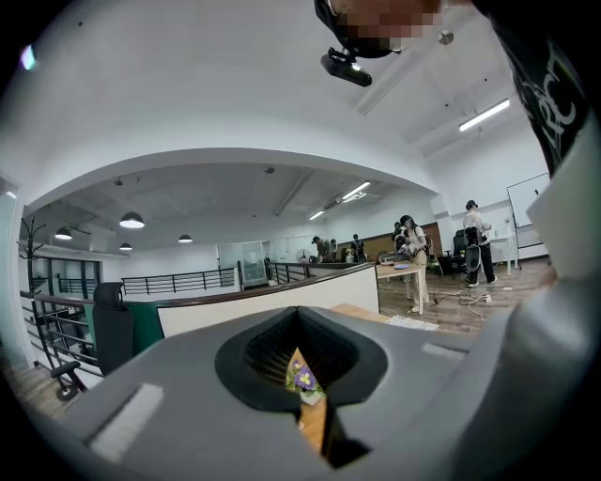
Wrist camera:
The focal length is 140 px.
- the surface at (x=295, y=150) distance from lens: 121.8 centimetres.
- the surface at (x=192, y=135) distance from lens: 84.6 centimetres.
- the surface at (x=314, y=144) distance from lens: 132.7 centimetres.
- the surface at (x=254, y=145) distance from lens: 106.0 centimetres.
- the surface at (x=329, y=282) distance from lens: 109.8 centimetres.
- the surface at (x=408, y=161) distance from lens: 222.3 centimetres.
